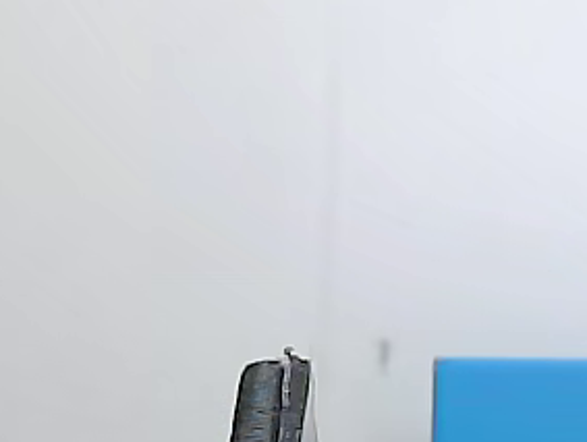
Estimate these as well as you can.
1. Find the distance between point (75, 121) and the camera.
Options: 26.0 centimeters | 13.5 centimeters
26.0 centimeters
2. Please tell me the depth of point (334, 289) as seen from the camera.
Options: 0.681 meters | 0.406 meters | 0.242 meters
0.242 meters
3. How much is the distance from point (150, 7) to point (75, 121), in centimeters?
2.6 centimeters
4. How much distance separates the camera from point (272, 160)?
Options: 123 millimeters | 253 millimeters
253 millimeters
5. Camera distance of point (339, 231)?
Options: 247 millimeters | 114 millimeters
247 millimeters
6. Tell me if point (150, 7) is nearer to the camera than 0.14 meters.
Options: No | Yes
No
